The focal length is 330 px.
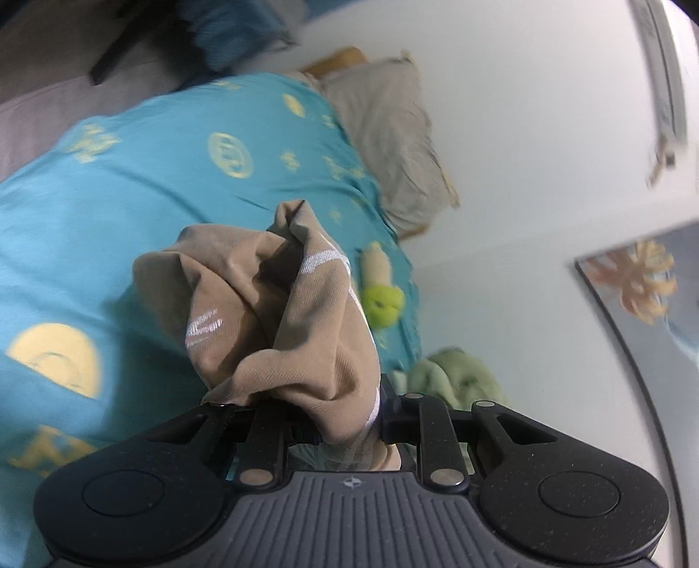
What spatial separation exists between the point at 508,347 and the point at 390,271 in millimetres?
646

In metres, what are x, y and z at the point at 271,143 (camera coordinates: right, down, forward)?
(-0.151, -0.295, 0.525)

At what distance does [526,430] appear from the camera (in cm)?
8.0

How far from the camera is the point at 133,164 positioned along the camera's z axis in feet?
0.785

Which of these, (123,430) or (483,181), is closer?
(123,430)

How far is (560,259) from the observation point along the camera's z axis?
50.54 inches

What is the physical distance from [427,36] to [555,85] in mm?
606

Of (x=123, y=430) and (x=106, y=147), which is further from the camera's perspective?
(x=106, y=147)

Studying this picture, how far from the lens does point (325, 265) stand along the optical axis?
11.8 centimetres

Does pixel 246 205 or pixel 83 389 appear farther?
pixel 246 205

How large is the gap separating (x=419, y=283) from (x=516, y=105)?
97.2cm

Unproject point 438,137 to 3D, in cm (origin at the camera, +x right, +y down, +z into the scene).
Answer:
(35.3, -70.4, 120.6)

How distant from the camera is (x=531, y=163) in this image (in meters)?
1.222

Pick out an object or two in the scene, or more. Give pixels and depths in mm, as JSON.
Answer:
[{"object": "green plush toy", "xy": [382, 297], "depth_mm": 747}, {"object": "beige pillow", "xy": [389, 140], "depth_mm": 1045}, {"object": "green cloth", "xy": [455, 380], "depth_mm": 706}, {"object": "turquoise bed cover", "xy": [131, 197], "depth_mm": 237}]

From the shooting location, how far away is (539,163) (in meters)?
1.215

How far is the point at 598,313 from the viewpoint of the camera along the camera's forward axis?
1.019 m

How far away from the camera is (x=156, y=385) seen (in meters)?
0.217

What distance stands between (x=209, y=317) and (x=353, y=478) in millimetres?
86
